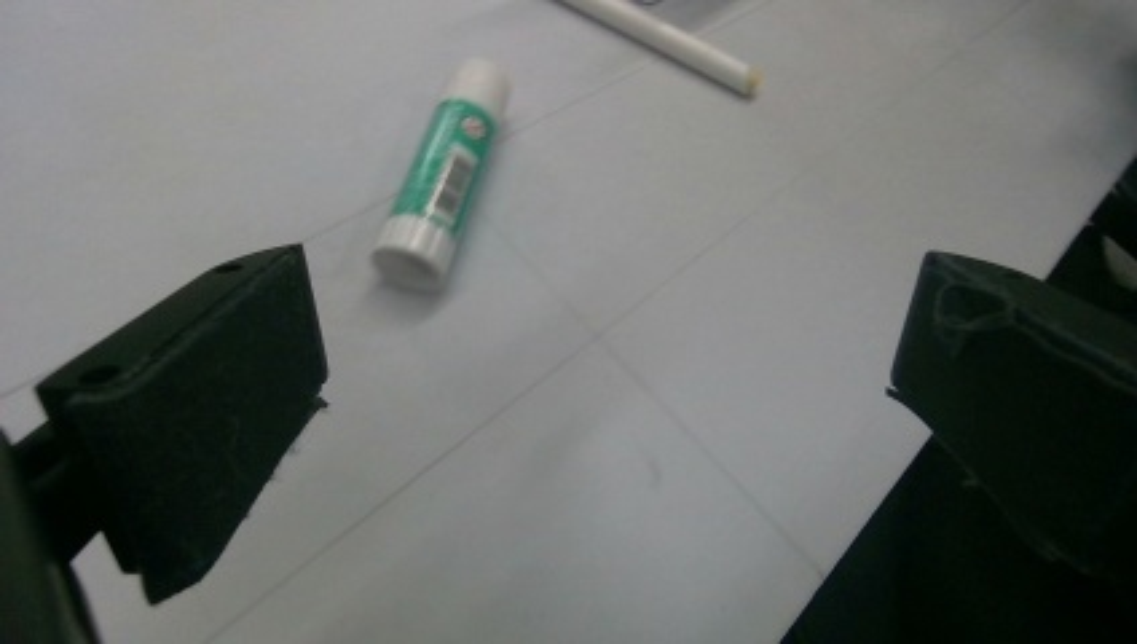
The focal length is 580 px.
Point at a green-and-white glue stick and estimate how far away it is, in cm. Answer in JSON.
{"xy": [419, 234], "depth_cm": 18.8}
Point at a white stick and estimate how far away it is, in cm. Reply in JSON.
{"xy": [658, 28], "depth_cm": 28.5}
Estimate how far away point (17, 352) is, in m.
0.172
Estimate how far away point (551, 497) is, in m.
0.181
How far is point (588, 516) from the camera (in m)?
0.180
